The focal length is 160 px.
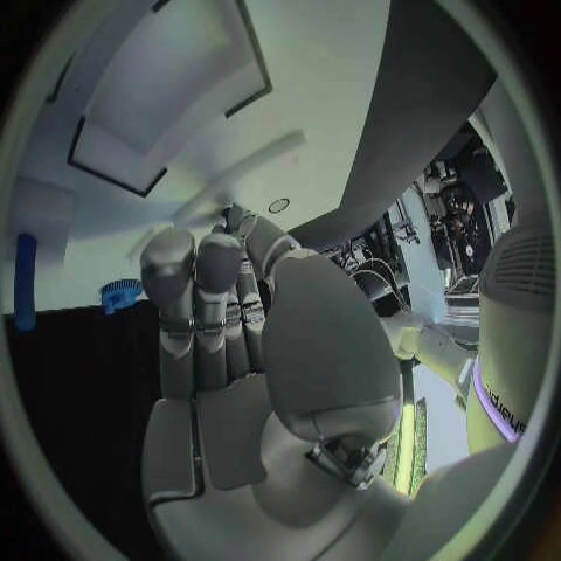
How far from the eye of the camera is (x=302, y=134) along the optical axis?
0.278ft

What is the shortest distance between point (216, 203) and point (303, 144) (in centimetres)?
7.4

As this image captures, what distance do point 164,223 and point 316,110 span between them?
126 mm

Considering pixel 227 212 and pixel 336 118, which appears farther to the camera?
pixel 227 212

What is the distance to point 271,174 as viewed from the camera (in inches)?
4.33

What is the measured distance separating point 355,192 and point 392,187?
9.9cm

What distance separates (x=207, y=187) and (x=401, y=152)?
21.3 cm

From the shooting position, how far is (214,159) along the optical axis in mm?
76

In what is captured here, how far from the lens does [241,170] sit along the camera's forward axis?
0.302ft

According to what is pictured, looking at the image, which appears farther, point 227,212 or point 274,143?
point 227,212

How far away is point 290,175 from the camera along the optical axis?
12.0cm

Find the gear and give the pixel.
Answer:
[117,291]

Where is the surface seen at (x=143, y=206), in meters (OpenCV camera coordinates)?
(-0.088, -0.038, 0.076)

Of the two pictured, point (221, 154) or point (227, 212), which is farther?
point (227, 212)

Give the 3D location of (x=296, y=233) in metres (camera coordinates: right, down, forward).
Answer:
(0.035, -0.066, 0.276)

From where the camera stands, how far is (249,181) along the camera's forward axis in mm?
106

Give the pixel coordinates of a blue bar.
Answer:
(27, 279)

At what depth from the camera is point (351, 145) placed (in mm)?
107

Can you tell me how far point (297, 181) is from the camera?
132mm
